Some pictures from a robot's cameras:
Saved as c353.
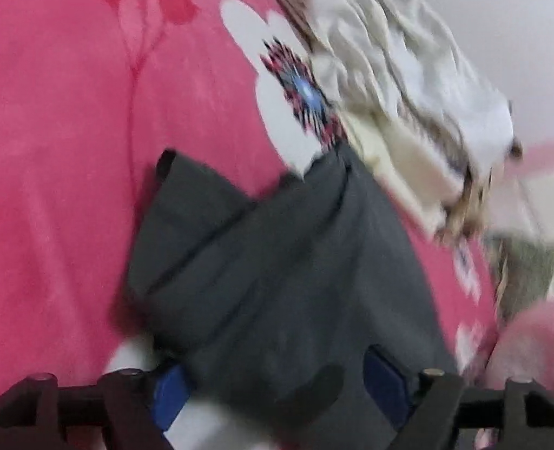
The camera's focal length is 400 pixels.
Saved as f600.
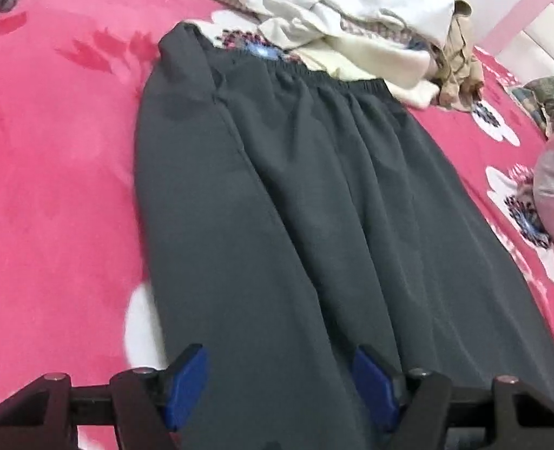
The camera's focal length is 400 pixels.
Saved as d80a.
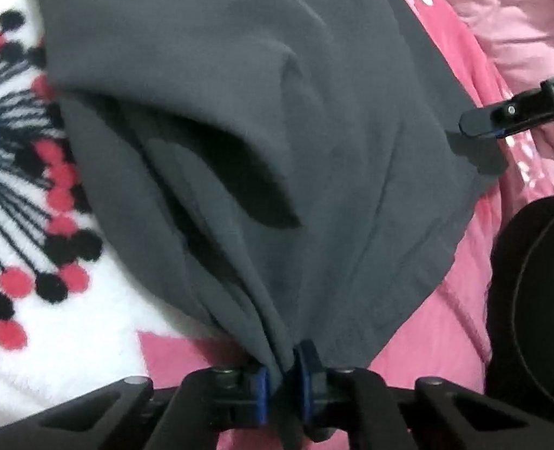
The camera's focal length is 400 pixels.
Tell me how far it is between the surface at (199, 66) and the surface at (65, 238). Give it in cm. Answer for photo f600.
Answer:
22.0
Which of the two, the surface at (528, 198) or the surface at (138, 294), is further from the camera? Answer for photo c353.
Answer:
surface at (528, 198)
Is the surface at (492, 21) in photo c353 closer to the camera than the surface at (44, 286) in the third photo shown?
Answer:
No.
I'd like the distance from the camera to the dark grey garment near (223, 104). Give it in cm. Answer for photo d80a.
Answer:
13.2
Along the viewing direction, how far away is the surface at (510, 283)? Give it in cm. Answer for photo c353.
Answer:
112.1
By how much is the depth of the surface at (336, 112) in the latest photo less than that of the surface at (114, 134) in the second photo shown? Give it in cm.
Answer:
12.4
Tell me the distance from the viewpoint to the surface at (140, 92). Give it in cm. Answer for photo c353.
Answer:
17.9
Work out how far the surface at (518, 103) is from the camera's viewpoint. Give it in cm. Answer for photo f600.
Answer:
114.6
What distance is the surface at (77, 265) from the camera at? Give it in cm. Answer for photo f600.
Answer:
22.2
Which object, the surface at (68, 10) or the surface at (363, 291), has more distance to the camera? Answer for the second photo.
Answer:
surface at (68, 10)
